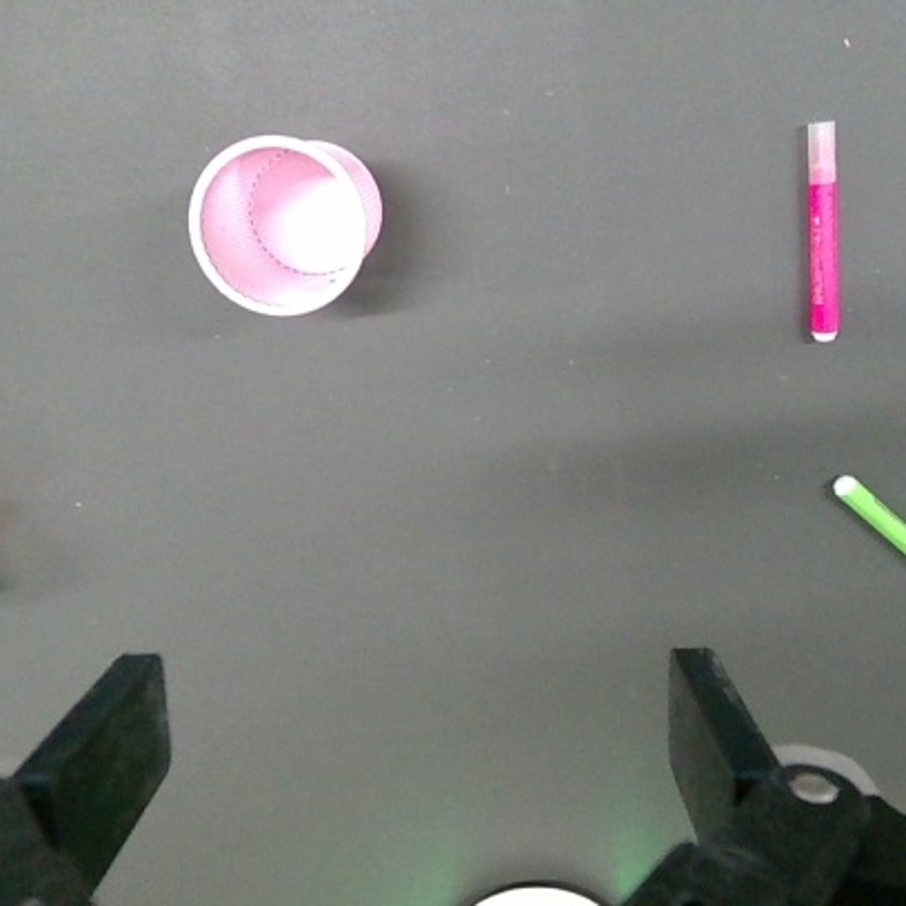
- lateral and vertical fingertip move to the pink cup: left by 10.7 centimetres, up by 13.1 centimetres
